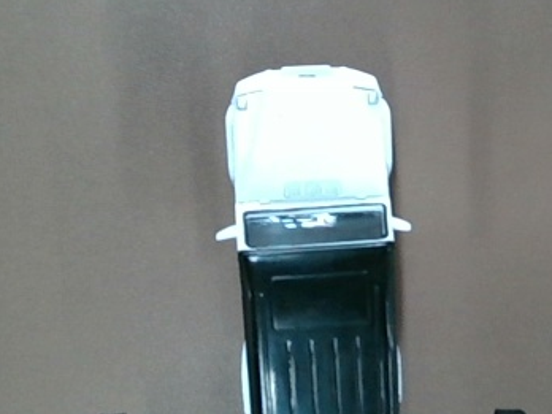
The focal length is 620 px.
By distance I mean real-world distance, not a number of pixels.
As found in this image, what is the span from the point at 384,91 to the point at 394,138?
1.7 cm

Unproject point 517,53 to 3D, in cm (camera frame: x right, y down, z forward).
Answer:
(8.4, -5.4, 20.5)

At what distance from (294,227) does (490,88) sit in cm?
8.9

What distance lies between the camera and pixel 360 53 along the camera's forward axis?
0.680 feet

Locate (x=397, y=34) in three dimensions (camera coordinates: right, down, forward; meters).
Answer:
(0.042, -0.059, 0.206)

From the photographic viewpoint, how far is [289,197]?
18.8cm

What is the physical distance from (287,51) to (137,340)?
4.44 inches

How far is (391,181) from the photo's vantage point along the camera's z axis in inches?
8.41

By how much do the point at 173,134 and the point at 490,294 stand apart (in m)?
0.126

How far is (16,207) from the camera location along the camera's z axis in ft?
0.713

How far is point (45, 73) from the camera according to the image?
0.692ft

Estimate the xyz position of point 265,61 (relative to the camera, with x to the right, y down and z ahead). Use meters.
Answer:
(-0.003, -0.049, 0.209)

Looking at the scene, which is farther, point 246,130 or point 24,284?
point 24,284

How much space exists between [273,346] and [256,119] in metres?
0.067

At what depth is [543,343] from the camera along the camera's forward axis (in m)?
0.219

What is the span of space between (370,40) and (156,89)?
74 mm

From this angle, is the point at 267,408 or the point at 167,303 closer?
the point at 267,408

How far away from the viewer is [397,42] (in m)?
0.206

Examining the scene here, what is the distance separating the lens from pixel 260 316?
0.177 metres

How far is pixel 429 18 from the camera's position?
205 millimetres
